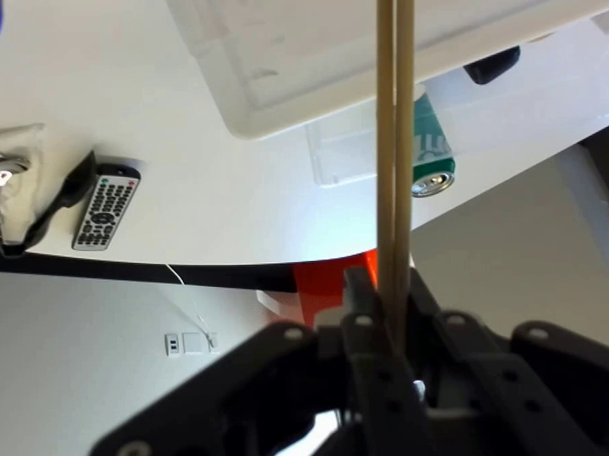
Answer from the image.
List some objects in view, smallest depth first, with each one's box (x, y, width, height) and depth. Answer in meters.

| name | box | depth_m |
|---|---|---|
| clear plastic container | [306, 84, 147, 102] | 0.532 |
| green soda can | [411, 91, 44, 107] | 0.537 |
| remote control | [72, 164, 69, 87] | 0.600 |
| wall socket | [165, 334, 16, 23] | 2.684 |

